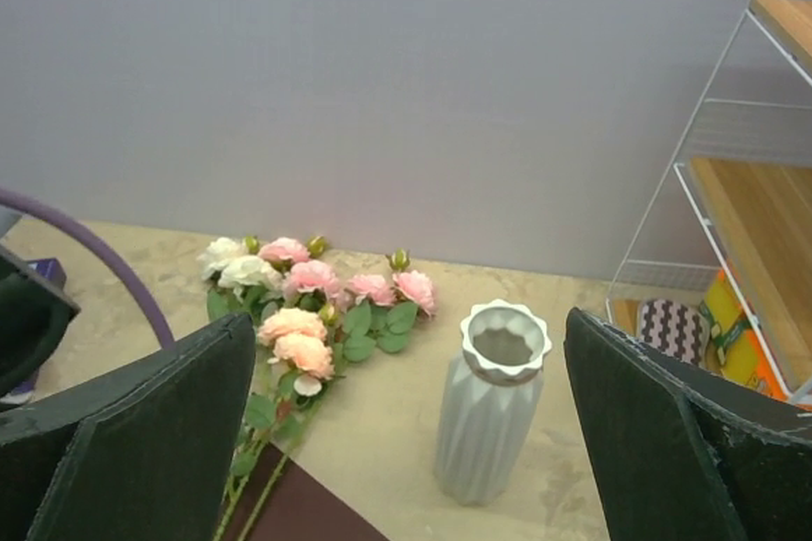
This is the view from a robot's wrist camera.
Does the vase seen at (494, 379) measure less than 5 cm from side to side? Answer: No
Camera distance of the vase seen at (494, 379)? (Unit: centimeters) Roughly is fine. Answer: 41 cm
